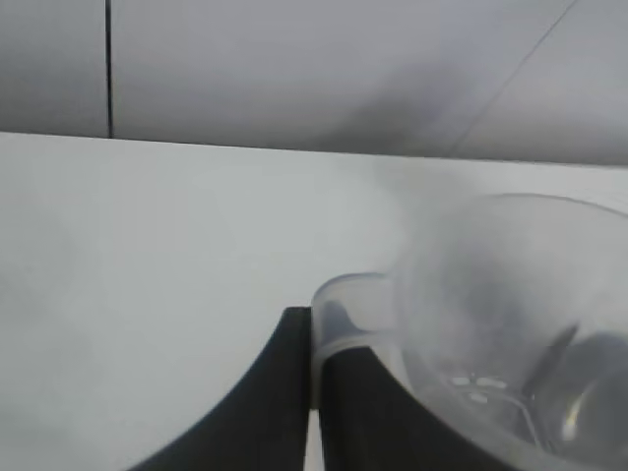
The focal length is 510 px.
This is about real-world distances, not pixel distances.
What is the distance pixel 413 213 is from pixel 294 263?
132mm

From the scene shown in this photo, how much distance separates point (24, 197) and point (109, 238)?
2.65 inches

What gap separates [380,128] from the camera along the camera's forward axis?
55.5 cm

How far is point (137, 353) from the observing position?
0.332 meters

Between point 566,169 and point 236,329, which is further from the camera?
point 566,169

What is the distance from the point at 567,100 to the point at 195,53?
0.406 meters

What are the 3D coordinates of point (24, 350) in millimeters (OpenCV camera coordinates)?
(-175, 69, 314)

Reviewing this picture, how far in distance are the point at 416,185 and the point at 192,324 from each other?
0.251 m

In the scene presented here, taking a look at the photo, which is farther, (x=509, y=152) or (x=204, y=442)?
(x=509, y=152)

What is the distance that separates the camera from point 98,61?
42.1 centimetres

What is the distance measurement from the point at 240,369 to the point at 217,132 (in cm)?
26.2

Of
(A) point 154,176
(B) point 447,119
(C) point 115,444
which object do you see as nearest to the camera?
(C) point 115,444

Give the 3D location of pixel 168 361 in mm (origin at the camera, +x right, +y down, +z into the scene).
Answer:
(-94, 82, 335)

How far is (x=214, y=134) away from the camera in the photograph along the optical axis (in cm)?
51.8

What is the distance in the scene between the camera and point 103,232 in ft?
1.220

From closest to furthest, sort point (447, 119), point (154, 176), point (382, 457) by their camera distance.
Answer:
point (382, 457) < point (154, 176) < point (447, 119)

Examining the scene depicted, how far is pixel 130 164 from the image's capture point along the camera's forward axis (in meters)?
0.410

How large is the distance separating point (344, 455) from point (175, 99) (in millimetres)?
452

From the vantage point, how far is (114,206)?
0.385 m

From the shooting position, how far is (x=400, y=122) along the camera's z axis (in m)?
0.552

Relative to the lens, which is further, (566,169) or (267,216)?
(566,169)

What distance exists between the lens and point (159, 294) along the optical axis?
1.166ft

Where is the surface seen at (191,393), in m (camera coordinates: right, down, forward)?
(-0.078, 0.101, 0.329)
